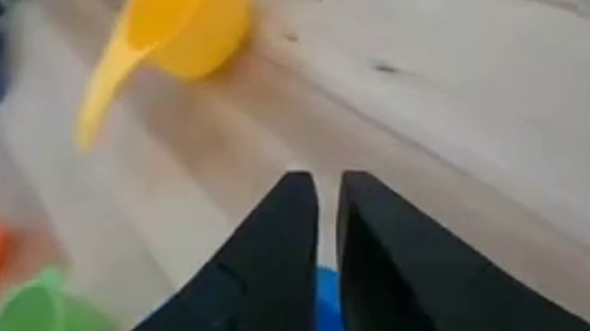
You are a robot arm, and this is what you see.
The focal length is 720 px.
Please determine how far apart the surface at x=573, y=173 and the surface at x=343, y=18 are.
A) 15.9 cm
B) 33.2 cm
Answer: A
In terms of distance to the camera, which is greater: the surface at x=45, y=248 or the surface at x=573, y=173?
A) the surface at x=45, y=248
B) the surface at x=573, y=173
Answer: A
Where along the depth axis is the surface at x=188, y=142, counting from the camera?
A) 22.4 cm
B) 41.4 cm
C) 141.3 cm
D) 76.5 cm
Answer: B
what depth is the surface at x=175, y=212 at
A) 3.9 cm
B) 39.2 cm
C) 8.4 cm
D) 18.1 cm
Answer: B
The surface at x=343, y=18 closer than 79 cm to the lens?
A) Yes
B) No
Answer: A
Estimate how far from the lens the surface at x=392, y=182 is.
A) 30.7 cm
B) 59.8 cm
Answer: A
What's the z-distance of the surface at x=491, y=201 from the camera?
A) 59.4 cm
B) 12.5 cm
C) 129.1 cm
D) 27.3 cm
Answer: D
